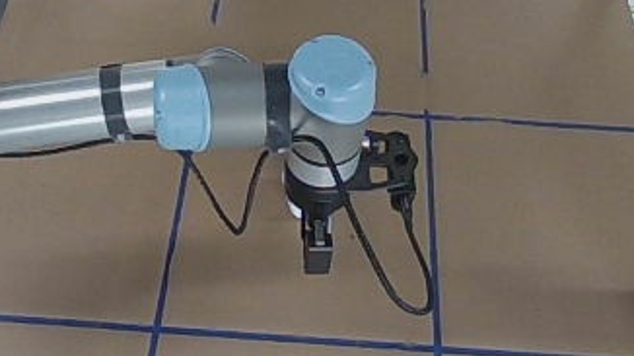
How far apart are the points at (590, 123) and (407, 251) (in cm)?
41.1
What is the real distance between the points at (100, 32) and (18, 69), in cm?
16.2
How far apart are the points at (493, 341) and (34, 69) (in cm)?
90.3
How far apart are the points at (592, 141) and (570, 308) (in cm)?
31.2
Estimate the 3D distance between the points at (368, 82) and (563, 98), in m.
0.777
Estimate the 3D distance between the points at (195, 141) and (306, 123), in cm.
9.7
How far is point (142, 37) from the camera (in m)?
1.342
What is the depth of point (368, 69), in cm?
61.1
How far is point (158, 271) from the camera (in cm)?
107.6
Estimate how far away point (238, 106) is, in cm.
61.3
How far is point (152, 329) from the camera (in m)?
1.025
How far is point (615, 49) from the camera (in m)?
1.324
